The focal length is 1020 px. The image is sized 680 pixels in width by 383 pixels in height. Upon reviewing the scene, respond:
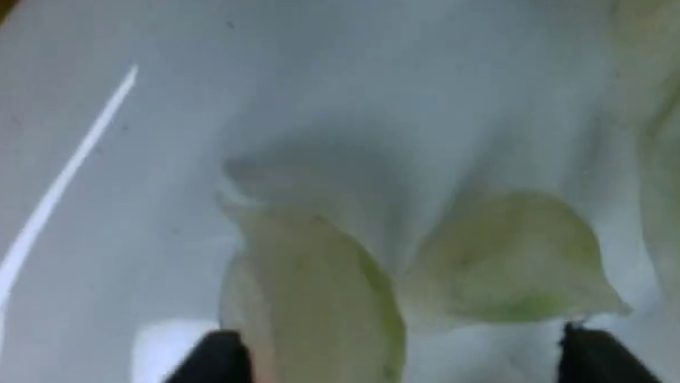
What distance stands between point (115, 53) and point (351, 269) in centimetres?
4.8

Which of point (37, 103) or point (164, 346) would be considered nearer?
point (37, 103)

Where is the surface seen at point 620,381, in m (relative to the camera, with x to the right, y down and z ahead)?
(0.028, 0.019, 0.100)

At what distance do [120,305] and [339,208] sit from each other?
0.124ft

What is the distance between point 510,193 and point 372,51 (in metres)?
0.032

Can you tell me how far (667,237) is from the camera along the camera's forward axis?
6.27 inches

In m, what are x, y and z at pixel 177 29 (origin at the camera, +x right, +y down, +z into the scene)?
(-0.023, -0.023, 0.144)

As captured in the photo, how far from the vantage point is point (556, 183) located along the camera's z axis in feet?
0.523

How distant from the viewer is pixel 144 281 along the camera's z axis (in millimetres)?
163

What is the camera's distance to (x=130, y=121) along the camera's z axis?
149 mm

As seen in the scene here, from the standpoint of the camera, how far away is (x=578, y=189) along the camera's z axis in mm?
160

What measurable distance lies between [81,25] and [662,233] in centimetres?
9.2

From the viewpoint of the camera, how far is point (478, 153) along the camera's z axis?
163mm

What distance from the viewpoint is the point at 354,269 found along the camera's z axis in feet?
0.515

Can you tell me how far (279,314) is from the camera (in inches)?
6.34

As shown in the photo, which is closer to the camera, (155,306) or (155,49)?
(155,49)

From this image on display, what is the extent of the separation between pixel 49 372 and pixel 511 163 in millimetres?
80

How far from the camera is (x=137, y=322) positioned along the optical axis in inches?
6.52

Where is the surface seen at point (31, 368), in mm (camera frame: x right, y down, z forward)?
(-48, 28, 163)

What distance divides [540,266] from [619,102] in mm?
28

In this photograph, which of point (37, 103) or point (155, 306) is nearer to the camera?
point (37, 103)
